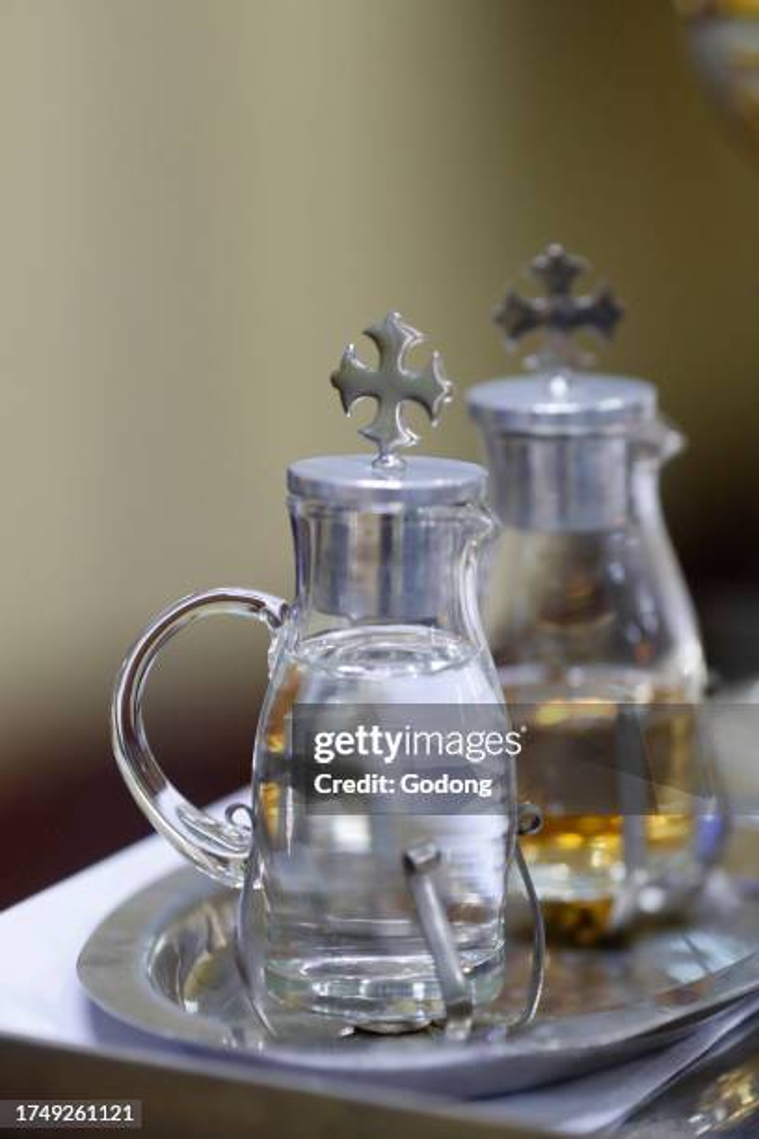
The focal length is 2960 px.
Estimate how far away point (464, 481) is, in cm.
57.2
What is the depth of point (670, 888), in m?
0.684
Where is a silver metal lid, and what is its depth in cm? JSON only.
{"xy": [387, 481], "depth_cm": 56.8}
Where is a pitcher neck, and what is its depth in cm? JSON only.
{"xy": [386, 566], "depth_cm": 57.0}
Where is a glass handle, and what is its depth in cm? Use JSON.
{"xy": [138, 756], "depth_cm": 59.7}
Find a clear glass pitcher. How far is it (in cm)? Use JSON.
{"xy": [354, 674], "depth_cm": 57.3}
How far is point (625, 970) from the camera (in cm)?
64.2
